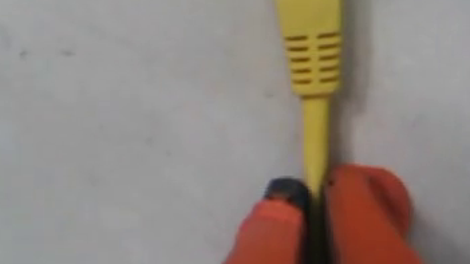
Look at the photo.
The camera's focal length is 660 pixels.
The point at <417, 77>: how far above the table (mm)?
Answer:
It's 0 millimeters up.
